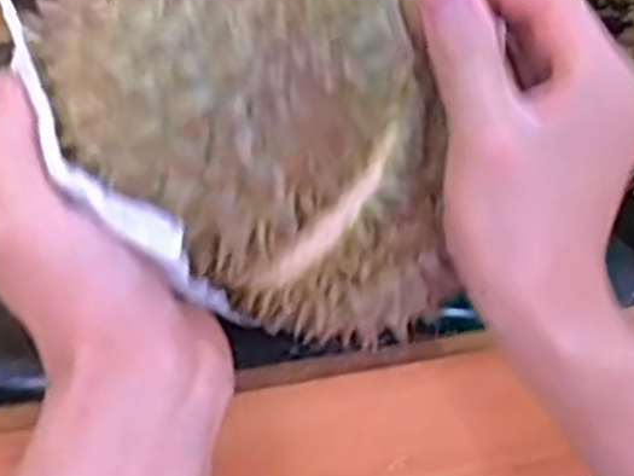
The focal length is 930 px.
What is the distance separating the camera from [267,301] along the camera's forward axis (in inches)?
14.02

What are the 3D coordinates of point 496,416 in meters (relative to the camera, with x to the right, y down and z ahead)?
(0.084, 0.082, 0.415)

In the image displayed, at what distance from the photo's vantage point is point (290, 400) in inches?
15.19

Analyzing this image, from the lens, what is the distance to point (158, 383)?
297 millimetres

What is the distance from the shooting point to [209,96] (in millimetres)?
289

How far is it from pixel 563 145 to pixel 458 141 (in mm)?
34

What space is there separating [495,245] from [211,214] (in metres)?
0.093

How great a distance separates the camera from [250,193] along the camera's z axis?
0.313m

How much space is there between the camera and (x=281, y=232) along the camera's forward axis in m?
0.322

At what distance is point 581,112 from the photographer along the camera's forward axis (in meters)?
0.304

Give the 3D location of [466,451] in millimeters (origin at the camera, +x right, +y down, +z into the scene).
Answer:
(71, 100, 421)

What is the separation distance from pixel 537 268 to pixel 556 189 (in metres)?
0.027

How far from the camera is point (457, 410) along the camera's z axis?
1.346ft

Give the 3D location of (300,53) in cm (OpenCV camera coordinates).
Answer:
(-0.3, -5.5, 29.6)

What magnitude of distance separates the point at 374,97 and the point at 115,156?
84 millimetres

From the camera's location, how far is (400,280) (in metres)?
0.348
